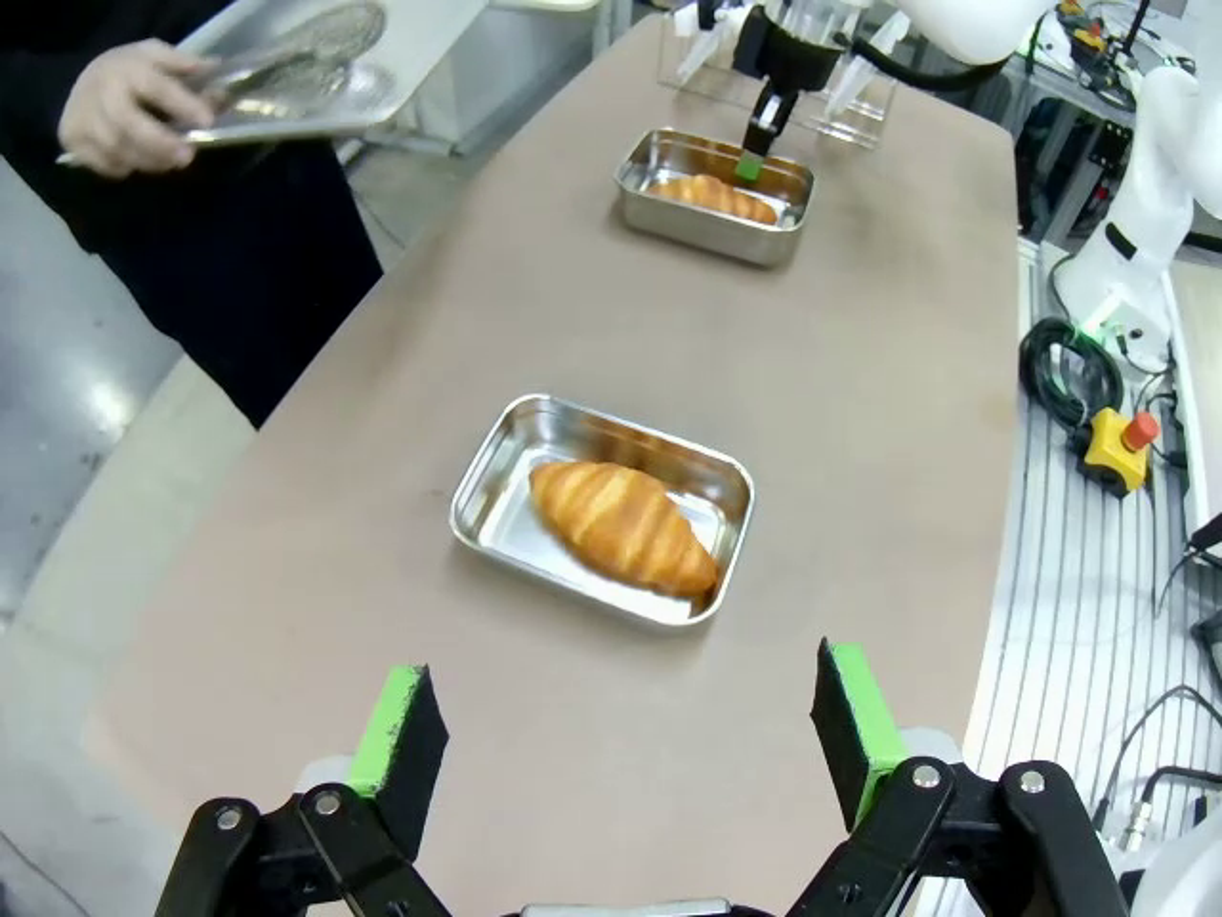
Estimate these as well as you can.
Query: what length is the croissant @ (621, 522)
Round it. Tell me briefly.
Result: 12 cm end to end.
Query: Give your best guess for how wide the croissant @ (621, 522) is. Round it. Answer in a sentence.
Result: My estimate is 7 cm.
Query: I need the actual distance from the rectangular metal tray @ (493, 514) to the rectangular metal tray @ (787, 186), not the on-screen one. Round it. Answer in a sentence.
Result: I get 46 cm.
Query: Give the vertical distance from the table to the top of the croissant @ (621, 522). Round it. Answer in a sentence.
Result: Its top is 4 cm up.
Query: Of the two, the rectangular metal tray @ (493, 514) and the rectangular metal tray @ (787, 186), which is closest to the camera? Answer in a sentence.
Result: That would be the rectangular metal tray @ (493, 514).
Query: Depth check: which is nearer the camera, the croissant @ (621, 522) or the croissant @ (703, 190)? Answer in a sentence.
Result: That's the croissant @ (621, 522).
